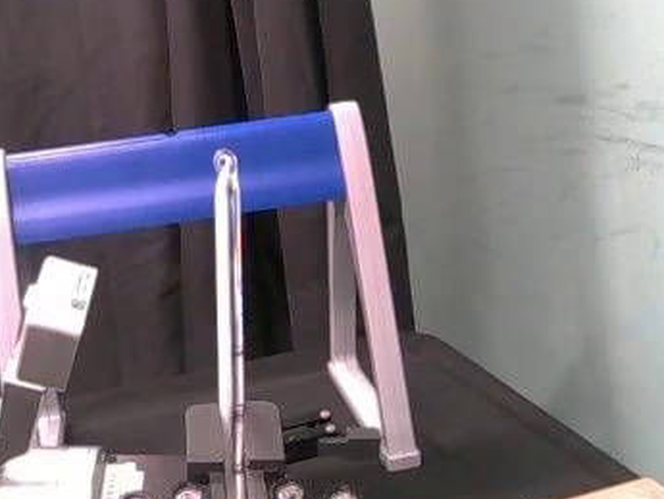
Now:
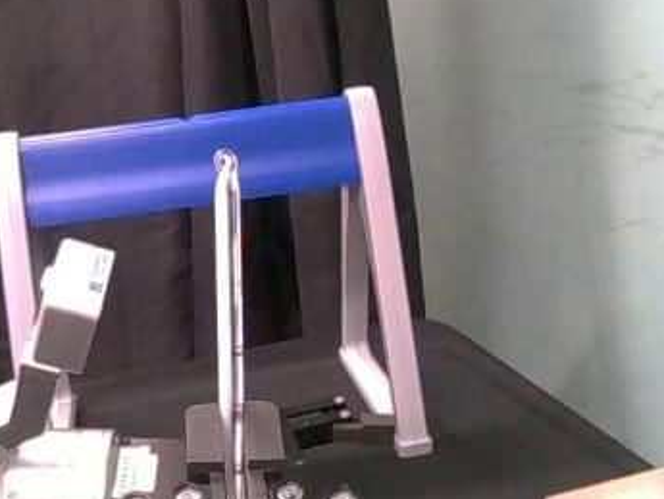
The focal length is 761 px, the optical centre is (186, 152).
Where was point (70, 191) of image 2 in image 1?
[57, 208]
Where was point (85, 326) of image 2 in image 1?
[68, 344]
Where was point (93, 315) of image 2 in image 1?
[76, 332]
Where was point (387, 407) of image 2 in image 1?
[375, 420]
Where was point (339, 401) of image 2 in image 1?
[325, 415]
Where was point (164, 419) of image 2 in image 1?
[152, 435]
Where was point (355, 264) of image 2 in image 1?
[342, 278]
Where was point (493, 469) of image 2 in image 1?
[481, 481]
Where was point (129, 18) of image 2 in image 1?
[117, 34]
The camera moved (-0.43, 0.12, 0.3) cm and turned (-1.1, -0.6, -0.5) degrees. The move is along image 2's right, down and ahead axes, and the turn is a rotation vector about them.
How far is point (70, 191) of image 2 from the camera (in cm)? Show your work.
Match in image 1: (57, 208)
Lens distortion: small
With the camera's turn undone = (57, 208) rotated by (1.1, 0.6, 0.5) degrees = (65, 192)
Parallax in x = 65 - 70 = -5 px, too small to triangulate
Estimated depth ≈ 56.7 cm
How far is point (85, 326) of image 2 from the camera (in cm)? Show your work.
Match in image 1: (68, 344)
Lens distortion: small
With the camera's turn undone = (68, 344) rotated by (1.1, 0.6, 0.5) degrees = (75, 327)
Parallax in x = 75 - 85 = -10 px
Pixels from centre = 75 - 186 = -111 px
Depth = (focal length × move right - pixels from centre × move ahead) / parallax = (761 × (-0.43) - (-111) × 0.3) / (-10) = (-327.23 - (-33.3)) / (-10) = -293.93 / (-10) = 29.4 cm
